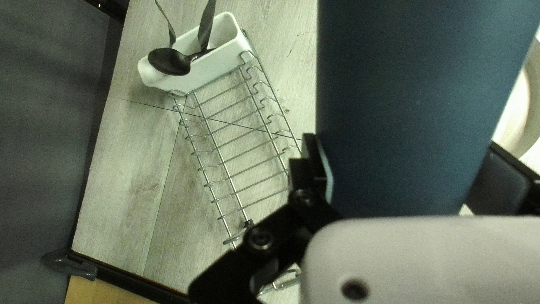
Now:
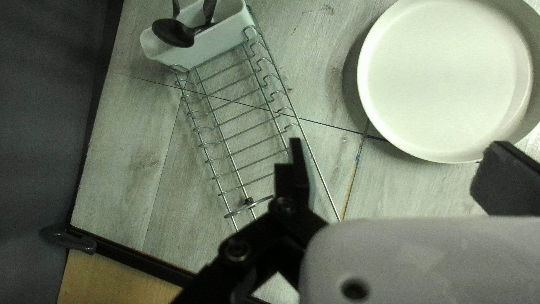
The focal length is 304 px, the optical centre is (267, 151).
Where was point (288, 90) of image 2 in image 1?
[285, 112]
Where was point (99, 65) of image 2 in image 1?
[99, 90]
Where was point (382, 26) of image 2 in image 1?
hidden
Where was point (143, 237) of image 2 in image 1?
[143, 261]
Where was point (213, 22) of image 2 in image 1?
[209, 48]
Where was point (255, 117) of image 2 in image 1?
[253, 139]
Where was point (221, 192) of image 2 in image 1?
[221, 215]
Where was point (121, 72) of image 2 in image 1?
[121, 97]
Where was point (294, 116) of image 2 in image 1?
[291, 137]
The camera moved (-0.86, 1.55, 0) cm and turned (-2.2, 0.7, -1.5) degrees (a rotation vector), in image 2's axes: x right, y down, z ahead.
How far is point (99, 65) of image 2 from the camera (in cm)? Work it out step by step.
In image 1: (99, 90)
Lens distortion: small
Corrected for the turn = (99, 90) rotated by (2.2, -0.7, 1.5) degrees = (94, 73)
Shift in y = 73 - 65 = 8 px, too small to triangulate
Depth by eye ≈ 59.0 cm
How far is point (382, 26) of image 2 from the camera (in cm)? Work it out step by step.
In image 1: hidden, so can't triangulate
Depth by eye ≈ 44.8 cm
